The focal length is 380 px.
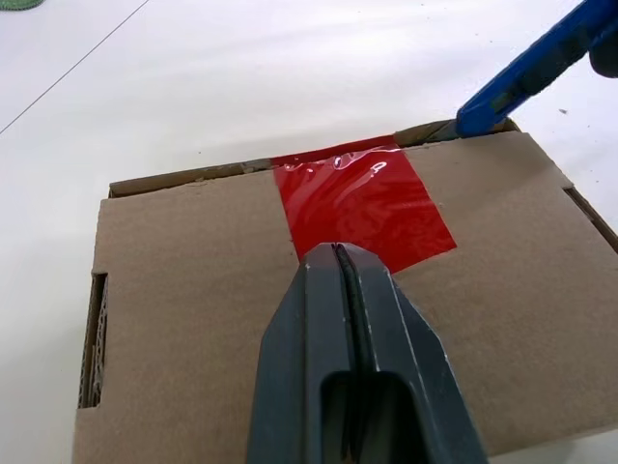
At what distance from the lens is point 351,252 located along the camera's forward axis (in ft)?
0.27

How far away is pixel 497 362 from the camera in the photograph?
93 millimetres

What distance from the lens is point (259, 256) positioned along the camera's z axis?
11.0cm

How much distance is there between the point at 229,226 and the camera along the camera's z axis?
115mm

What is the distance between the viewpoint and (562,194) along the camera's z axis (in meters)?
0.12

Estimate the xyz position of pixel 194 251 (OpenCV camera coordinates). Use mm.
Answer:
(-33, 5, 111)

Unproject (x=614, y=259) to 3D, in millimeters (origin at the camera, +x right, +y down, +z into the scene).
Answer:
(90, 8, 110)

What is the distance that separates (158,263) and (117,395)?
3.6cm

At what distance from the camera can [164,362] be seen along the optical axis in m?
0.09

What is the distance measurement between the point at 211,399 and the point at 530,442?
0.237 ft

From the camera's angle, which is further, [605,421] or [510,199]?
[510,199]

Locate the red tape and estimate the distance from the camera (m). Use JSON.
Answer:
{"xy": [362, 202], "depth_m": 0.122}

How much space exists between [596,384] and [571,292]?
0.03m

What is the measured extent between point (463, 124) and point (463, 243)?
5.9cm

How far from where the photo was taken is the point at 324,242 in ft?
0.37

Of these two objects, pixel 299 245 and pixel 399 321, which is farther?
pixel 299 245

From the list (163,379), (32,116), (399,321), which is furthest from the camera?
(32,116)

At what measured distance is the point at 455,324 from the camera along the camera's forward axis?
98mm
